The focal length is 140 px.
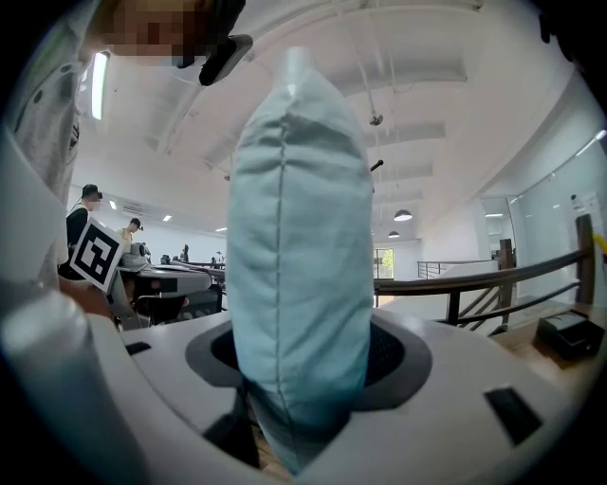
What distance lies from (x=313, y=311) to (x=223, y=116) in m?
3.540

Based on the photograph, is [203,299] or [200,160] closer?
[203,299]

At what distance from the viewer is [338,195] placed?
0.066m

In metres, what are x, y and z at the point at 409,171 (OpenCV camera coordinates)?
(3.124, -2.014, 3.479)

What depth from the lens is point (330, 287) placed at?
2.49 inches

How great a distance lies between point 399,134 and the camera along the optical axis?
95.26 inches

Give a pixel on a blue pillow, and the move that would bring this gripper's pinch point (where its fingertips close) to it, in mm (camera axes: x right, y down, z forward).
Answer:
(299,256), offset (5, -46, -46)

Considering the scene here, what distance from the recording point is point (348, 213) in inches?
2.66

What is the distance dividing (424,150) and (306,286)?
458.9 cm

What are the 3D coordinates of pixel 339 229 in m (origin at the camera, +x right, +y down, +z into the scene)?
(0.016, -0.004, 0.065)

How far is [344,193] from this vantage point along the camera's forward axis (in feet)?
0.221

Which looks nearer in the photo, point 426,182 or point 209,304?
point 209,304

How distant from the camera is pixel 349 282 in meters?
0.067

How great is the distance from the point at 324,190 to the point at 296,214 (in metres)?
0.018

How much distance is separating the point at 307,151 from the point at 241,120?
3457 mm

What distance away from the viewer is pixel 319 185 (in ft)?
0.208

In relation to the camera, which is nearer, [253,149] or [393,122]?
[253,149]

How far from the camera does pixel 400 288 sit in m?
0.653
